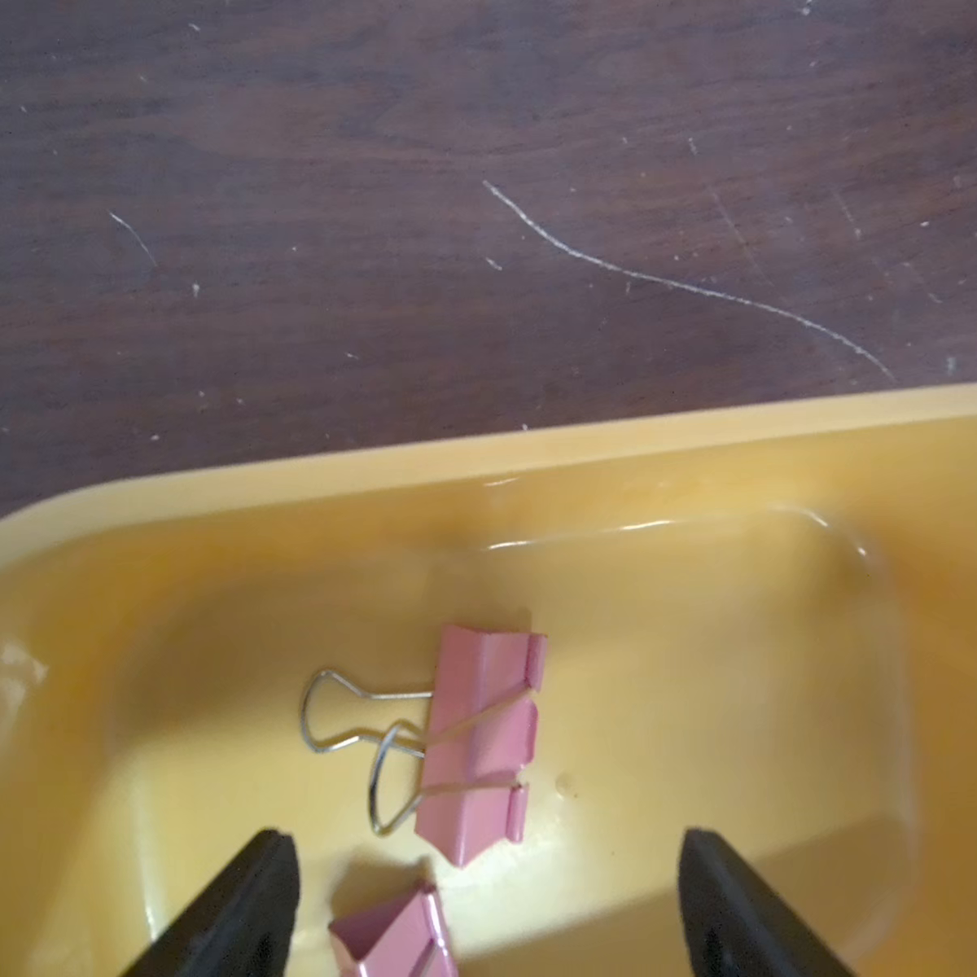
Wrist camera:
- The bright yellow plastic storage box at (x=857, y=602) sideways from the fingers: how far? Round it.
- Right: 12 cm.
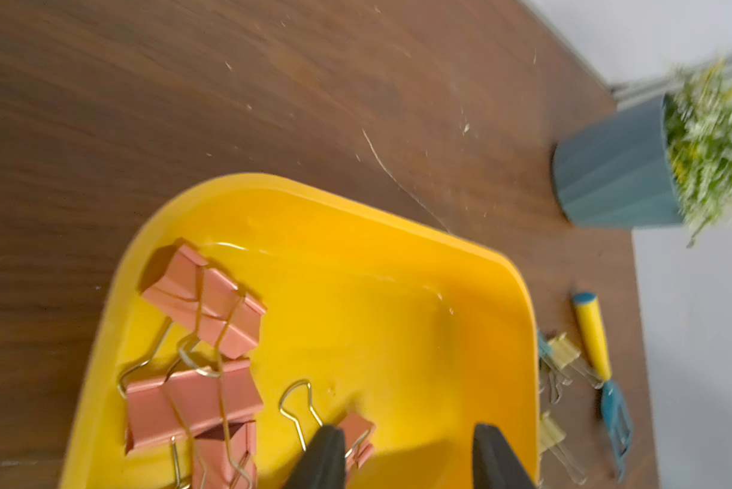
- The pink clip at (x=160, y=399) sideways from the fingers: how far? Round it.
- Left: 10 cm.
